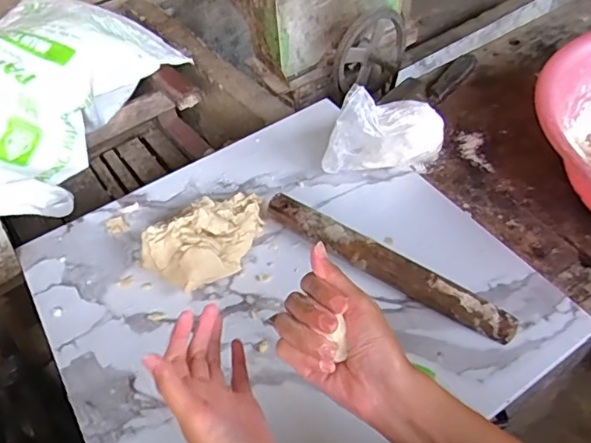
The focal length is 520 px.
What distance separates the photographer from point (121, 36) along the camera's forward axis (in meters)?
1.15

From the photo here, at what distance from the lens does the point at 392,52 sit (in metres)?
1.18

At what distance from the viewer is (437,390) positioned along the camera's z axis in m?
0.35

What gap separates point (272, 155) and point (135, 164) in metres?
0.68

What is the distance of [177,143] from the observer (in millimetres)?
1308

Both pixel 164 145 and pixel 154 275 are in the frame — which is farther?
pixel 164 145

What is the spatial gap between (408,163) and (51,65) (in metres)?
0.74

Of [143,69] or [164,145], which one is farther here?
[164,145]

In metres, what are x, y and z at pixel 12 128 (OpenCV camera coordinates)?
(-0.556, -0.184, 1.025)

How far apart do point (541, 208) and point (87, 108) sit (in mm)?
867

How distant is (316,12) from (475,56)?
375 millimetres

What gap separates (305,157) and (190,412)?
0.47 metres

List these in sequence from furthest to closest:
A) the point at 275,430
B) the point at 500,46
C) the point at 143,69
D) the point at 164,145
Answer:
the point at 164,145 → the point at 143,69 → the point at 500,46 → the point at 275,430

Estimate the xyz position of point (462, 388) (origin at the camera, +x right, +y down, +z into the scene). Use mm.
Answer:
(165, 165, 518)

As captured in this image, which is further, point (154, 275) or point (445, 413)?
point (154, 275)

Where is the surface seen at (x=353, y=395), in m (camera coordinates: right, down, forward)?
(0.039, 0.115, 0.347)

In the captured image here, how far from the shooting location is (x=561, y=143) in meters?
0.57

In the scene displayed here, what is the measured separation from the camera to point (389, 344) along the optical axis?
0.35 m

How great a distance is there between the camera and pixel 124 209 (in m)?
0.71

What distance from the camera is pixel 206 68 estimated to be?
4.209ft

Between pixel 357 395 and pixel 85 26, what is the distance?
1024 millimetres

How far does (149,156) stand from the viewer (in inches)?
52.66

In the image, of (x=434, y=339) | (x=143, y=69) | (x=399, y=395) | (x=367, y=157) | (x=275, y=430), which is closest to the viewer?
(x=399, y=395)
